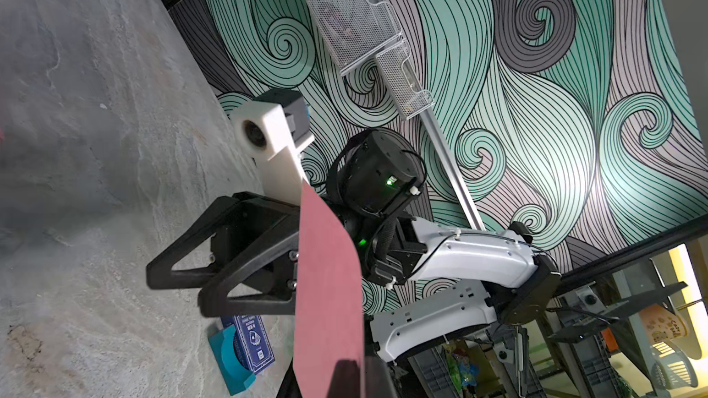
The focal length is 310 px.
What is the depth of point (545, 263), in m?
0.42
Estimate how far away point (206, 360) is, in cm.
38.6
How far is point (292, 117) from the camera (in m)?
0.23
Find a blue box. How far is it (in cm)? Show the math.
Position in the image: (253, 351)
Opposite edges: (234, 347), (266, 333)
Apparent size = √((266 − 234)² + (347 − 333)²) = 35 px
Physical size ≈ 5.3 cm
Depth = focal length × physical size ÷ apparent size = 310 × 5.3 ÷ 35 = 46.9 cm
